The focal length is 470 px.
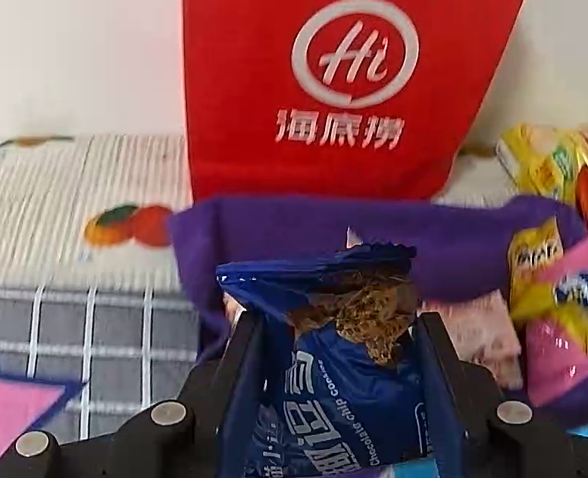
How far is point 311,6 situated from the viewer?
0.835 feet

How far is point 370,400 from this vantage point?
109mm

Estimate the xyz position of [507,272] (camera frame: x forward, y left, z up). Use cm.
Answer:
(37.2, -18.3, -3.1)

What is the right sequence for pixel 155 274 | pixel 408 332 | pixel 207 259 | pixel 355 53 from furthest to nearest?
1. pixel 155 274
2. pixel 207 259
3. pixel 355 53
4. pixel 408 332

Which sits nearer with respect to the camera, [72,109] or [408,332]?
[408,332]

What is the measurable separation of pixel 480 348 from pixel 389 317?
20.0 centimetres

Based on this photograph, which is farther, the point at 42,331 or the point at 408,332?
the point at 42,331

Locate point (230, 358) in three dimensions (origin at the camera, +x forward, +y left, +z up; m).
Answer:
(0.098, 0.014, -0.026)

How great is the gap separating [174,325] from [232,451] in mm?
246

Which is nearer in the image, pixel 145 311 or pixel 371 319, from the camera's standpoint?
pixel 371 319

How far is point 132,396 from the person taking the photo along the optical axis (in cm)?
27.9

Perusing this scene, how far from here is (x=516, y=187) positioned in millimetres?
460

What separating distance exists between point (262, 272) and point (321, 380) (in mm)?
32

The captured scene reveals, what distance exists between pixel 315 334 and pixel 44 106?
0.415 m

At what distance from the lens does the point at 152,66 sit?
394 millimetres

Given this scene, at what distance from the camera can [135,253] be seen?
1.160ft

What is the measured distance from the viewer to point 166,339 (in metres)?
0.308

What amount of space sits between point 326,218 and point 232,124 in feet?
0.331

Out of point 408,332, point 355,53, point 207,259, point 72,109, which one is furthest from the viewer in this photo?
point 72,109

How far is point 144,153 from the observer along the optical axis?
0.428m

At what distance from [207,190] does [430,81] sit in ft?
0.631

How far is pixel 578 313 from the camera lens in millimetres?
284

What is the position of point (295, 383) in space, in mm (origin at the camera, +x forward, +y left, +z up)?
(112, 0, -36)
